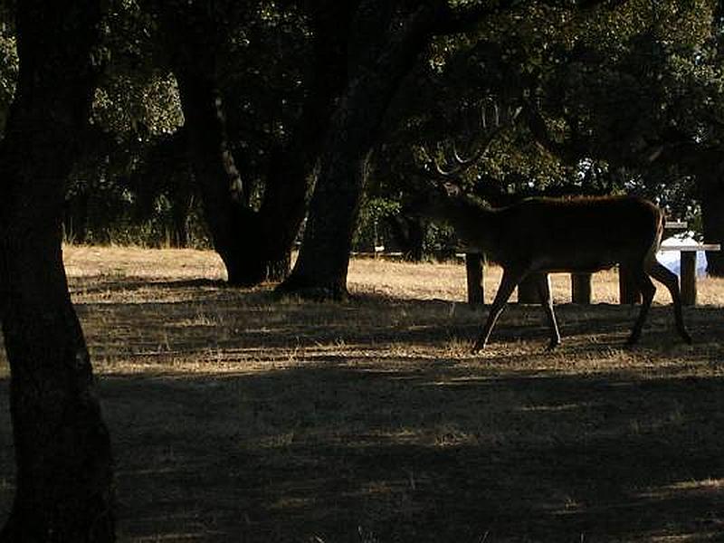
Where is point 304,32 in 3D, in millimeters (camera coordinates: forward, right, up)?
(24047, -1111, 4628)

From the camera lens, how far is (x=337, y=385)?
10.4m

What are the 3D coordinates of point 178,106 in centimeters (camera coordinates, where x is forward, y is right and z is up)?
(3133, -462, 416)

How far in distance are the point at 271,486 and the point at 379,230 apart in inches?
2551

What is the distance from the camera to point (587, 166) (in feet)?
147

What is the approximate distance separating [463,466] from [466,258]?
38.7ft

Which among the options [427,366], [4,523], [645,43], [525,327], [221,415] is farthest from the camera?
[645,43]

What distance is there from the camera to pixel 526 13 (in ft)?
63.8

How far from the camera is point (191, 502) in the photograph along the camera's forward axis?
23.5 feet

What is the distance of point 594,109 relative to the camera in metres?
32.0

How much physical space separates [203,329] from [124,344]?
4.82 feet

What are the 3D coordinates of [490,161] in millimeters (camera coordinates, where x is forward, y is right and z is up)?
(35281, 3658, 3119)

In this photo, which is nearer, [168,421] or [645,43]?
[168,421]

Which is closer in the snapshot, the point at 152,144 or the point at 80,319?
the point at 80,319

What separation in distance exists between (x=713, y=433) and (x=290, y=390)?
3.39 meters

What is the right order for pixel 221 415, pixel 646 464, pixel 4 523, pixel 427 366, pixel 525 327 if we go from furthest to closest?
pixel 525 327
pixel 427 366
pixel 221 415
pixel 646 464
pixel 4 523

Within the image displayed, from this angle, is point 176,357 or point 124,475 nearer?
point 124,475

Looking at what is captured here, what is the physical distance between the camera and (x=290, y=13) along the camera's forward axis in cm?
2097

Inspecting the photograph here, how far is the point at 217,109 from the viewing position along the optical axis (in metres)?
20.2

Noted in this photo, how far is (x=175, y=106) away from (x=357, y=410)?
22.4 meters

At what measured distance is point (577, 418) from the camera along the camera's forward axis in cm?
918

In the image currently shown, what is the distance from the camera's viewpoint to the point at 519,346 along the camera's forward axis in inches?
513

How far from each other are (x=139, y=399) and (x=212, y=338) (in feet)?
12.9
